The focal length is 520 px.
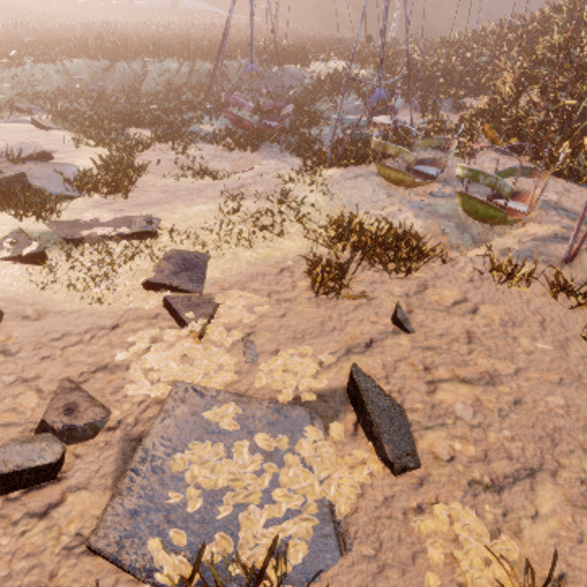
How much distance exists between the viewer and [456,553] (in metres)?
3.80

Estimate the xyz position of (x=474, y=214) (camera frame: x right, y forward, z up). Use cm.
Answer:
(319, 890, 142)

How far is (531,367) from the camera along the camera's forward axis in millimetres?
5664

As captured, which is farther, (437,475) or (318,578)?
(437,475)

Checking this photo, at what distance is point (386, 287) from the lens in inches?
279

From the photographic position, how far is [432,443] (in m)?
4.71

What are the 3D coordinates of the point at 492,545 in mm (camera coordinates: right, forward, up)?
(1401, 3854, -1730)

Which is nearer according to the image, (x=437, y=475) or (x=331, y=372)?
(x=437, y=475)

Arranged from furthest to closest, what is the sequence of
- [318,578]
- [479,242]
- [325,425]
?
[479,242] > [325,425] > [318,578]

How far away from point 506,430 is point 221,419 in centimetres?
257

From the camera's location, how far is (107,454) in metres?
4.53

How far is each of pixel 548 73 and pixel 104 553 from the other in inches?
624

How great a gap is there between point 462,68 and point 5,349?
2313cm

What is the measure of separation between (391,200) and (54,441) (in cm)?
836

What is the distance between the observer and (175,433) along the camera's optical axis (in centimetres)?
451

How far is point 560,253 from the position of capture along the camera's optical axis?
27.8ft

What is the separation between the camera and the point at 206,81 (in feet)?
74.9

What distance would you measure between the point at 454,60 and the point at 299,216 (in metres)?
18.7

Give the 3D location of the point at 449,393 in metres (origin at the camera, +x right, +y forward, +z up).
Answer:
(1.57, 5.27, -0.95)

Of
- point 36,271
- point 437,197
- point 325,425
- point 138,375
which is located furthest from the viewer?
point 437,197

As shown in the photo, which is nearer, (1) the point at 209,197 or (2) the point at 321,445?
(2) the point at 321,445

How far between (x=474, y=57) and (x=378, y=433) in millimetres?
25281

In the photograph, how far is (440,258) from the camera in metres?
7.94
